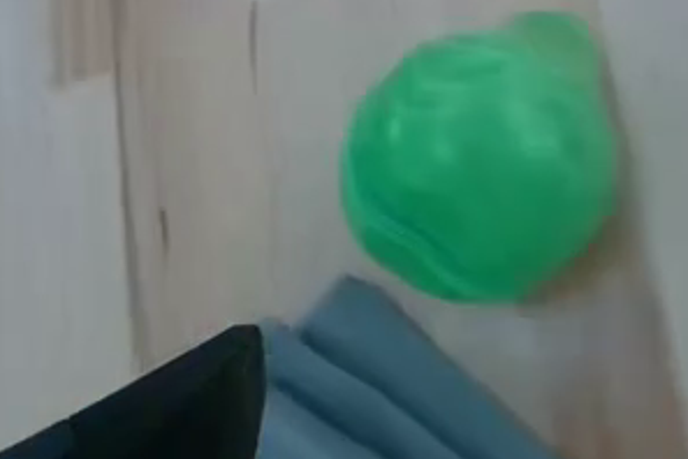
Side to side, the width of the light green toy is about 5.0 centimetres.
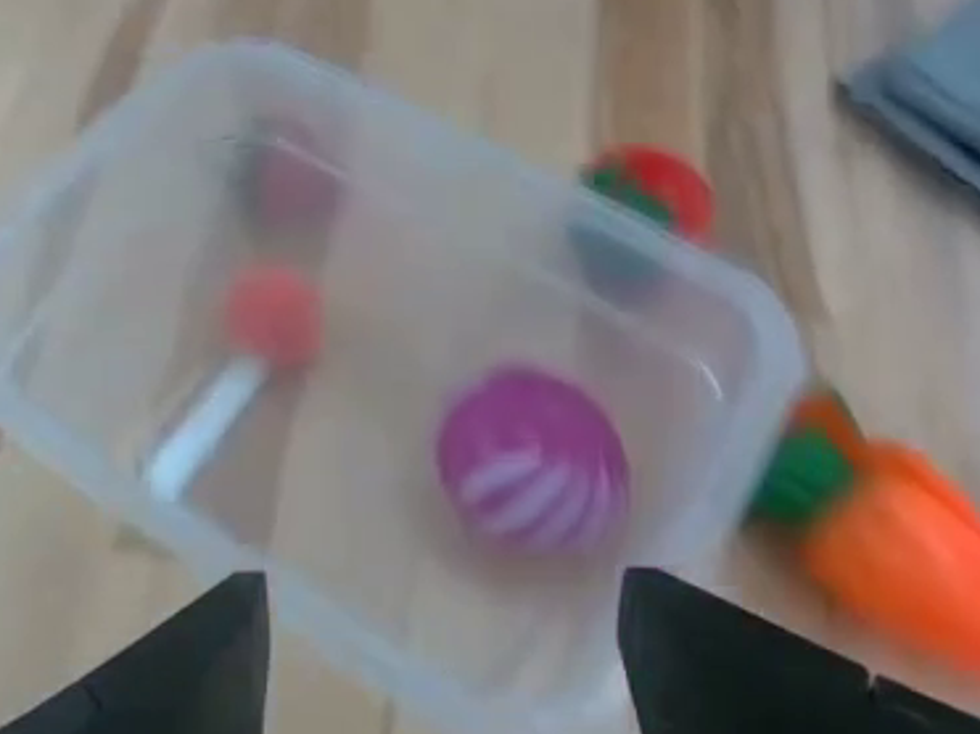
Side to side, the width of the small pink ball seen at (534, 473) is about 4.8 centimetres.
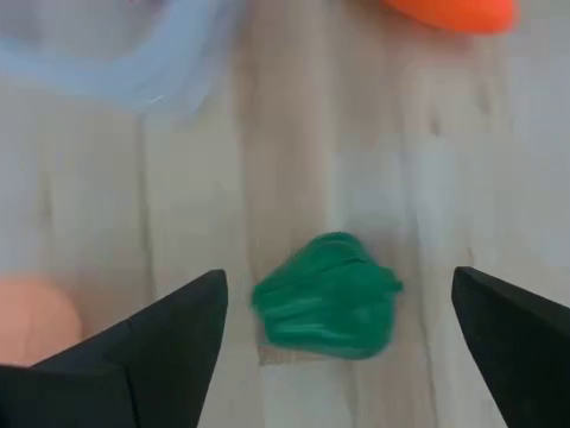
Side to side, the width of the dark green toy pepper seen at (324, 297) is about 4.7 centimetres.
